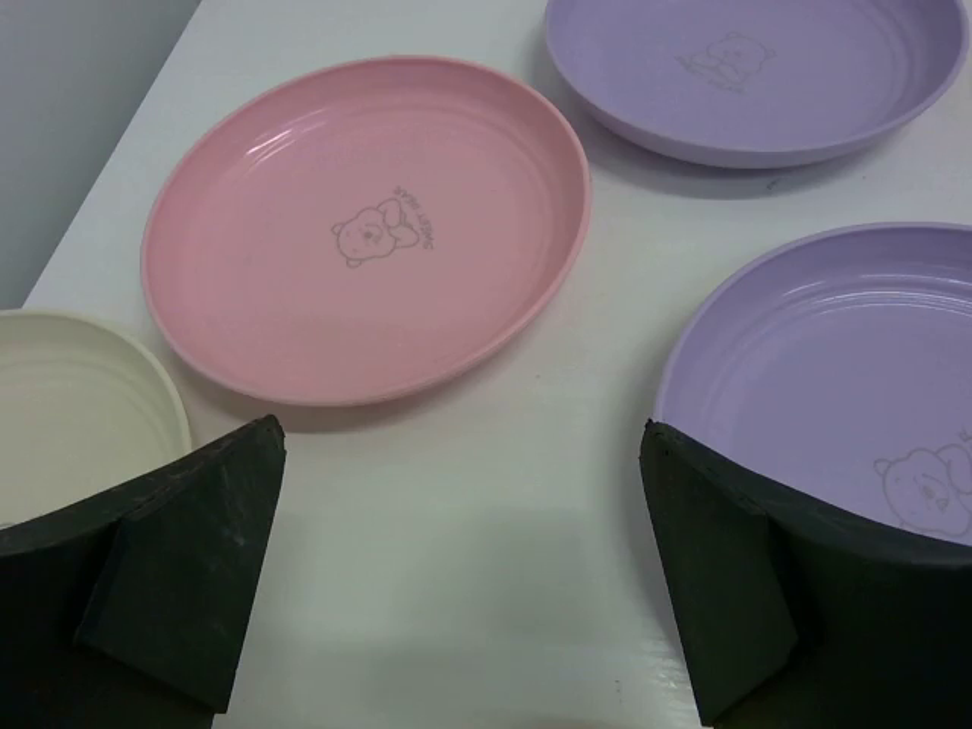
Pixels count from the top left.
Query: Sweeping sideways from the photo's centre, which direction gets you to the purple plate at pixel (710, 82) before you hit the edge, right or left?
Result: right
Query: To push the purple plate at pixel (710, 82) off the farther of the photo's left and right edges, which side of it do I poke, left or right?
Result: right
